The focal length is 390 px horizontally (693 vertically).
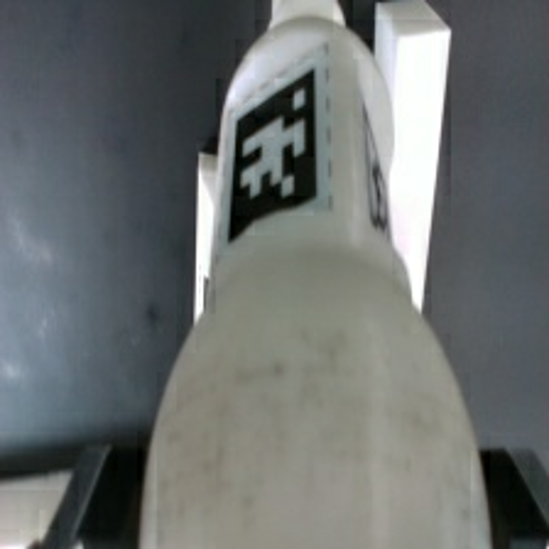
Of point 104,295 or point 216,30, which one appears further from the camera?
point 104,295

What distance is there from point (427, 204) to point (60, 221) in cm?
17.6

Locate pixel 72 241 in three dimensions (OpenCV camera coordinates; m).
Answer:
(-0.105, -0.008, 0.197)

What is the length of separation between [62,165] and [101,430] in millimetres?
101

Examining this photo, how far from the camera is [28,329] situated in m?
0.21

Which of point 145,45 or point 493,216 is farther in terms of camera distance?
point 493,216

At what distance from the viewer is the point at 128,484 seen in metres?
0.09

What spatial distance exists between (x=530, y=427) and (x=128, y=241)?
27.6 cm

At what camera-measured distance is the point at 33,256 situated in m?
0.20

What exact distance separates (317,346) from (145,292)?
0.540 feet

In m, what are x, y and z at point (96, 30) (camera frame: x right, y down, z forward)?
(-0.078, -0.058, 0.166)

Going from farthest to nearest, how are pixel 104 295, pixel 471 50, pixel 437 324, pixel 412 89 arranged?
pixel 437 324 → pixel 104 295 → pixel 471 50 → pixel 412 89

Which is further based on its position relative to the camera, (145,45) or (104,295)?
(104,295)

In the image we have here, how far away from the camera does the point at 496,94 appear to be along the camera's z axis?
0.19 m

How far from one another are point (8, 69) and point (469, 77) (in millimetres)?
210

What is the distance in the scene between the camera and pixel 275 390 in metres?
0.07

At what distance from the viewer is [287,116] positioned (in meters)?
0.10

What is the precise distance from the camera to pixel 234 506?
0.203 ft

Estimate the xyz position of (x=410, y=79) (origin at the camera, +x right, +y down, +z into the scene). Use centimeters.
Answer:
(5.2, -4.2, 15.3)

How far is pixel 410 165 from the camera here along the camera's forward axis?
0.541ft

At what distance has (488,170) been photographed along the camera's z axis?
0.20 metres

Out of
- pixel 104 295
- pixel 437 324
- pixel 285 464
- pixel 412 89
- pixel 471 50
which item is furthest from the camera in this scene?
pixel 437 324
